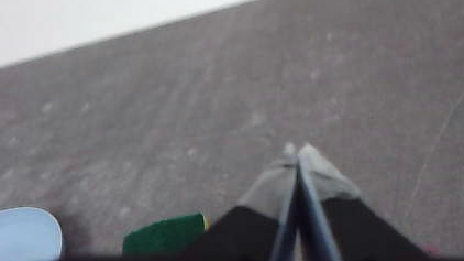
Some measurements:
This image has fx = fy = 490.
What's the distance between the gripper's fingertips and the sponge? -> about 0.284 meters
